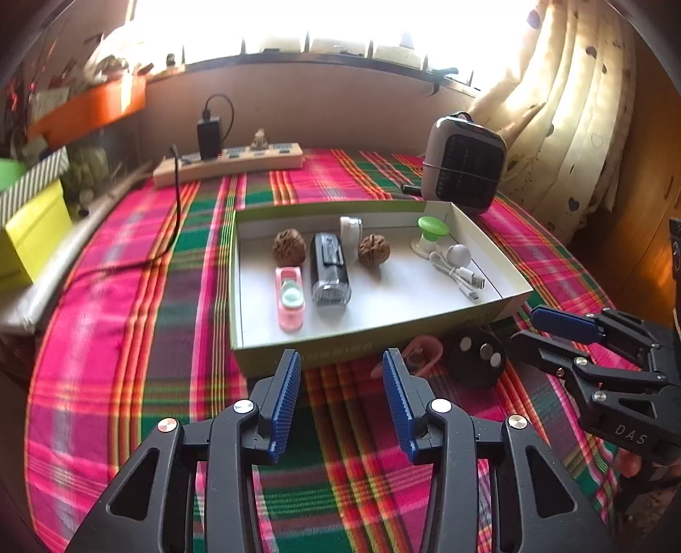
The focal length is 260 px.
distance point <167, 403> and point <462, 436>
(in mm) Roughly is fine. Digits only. 161
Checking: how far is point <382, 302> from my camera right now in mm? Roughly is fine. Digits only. 205
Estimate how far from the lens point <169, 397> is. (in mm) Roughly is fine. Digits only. 130
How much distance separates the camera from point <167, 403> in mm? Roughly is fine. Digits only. 127
